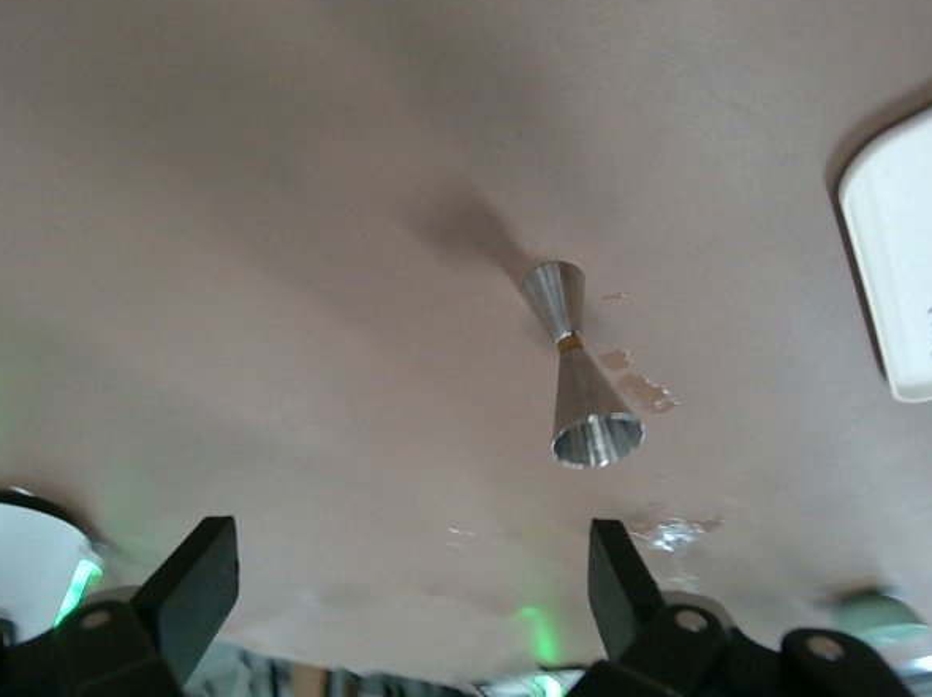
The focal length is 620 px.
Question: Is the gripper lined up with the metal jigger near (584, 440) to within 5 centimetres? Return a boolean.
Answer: False

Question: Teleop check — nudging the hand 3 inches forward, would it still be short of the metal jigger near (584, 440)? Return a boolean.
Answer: True

